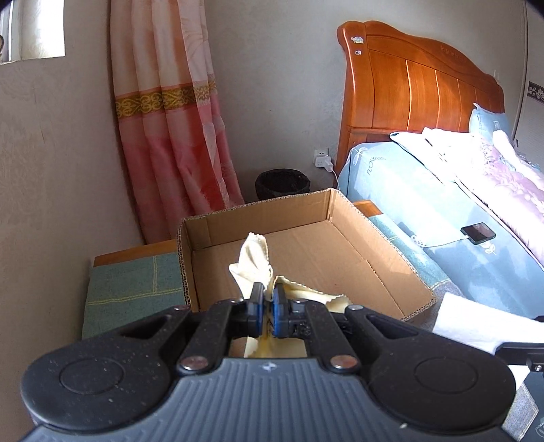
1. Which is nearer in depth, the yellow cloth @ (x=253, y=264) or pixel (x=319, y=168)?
the yellow cloth @ (x=253, y=264)
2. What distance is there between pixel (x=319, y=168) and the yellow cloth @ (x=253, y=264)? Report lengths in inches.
49.9 in
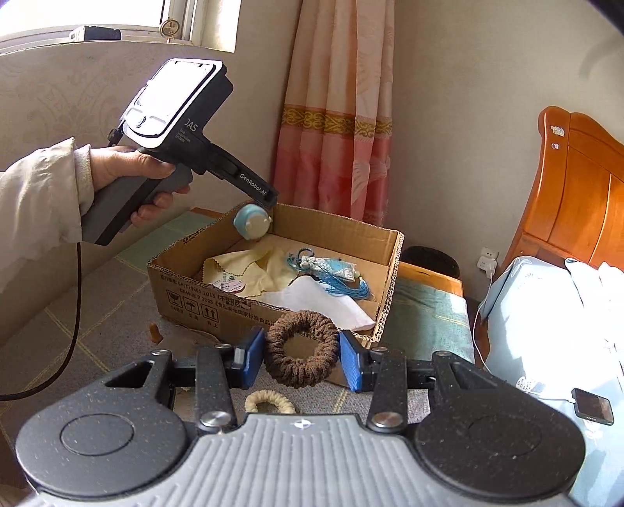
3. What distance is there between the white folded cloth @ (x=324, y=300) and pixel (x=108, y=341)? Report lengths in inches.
10.5 in
